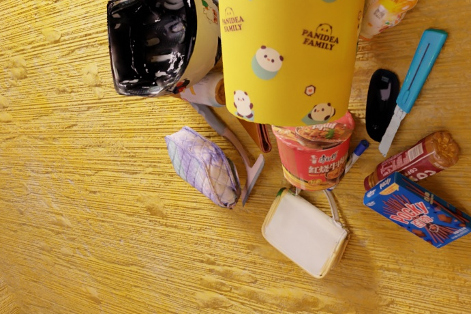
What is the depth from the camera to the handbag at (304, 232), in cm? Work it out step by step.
Edge pixels: (274, 200), (342, 251)
Physical size parallel to the image plane ~ 16.6 cm
Size in the image = sqrt((342 - 274)**2 + (251 - 200)**2) = 85 px
Focal length ~ 630 px
Distance = focal length * physical size / size in the image = 630 * 16.6 / 85 = 123.0 cm
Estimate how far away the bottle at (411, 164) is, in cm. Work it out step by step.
Edge pixels: (365, 189), (457, 143)
Physical size parallel to the image plane ~ 16.5 cm
Size in the image = sqrt((457 - 365)**2 + (189 - 143)**2) = 103 px
Distance = focal length * physical size / size in the image = 630 * 16.5 / 103 = 100.9 cm
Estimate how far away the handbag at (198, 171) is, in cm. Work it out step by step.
Edge pixels: (165, 137), (241, 194)
Physical size parallel to the image plane ~ 19.9 cm
Size in the image = sqrt((241 - 165)**2 + (194 - 137)**2) = 95 px
Distance = focal length * physical size / size in the image = 630 * 19.9 / 95 = 132.0 cm
